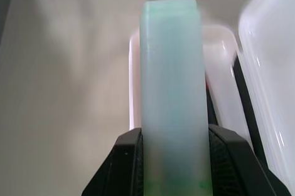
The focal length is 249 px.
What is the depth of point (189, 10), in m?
0.101
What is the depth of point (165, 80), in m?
0.094
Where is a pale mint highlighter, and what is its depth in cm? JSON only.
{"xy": [172, 108], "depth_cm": 9.1}
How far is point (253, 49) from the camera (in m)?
0.226
